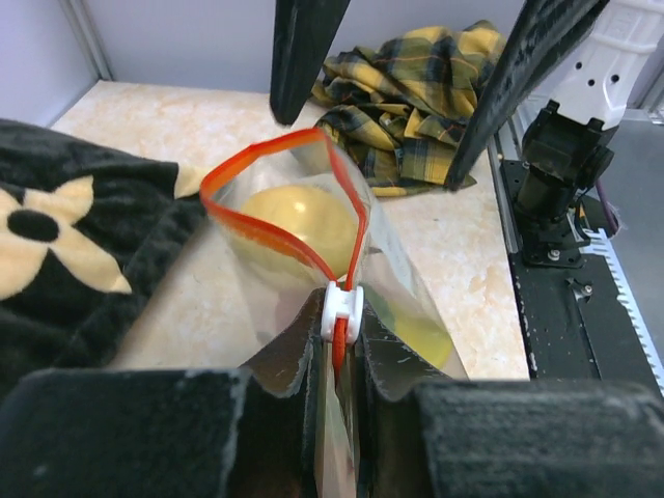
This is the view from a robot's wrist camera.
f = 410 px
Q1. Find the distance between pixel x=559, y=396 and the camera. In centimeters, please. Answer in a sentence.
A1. Measured from the camera, pixel x=559, y=396 is 3.3 cm away.

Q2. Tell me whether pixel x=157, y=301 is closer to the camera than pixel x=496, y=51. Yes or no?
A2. Yes

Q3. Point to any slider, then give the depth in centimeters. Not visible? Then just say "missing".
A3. x=341, y=308, 10.1 cm

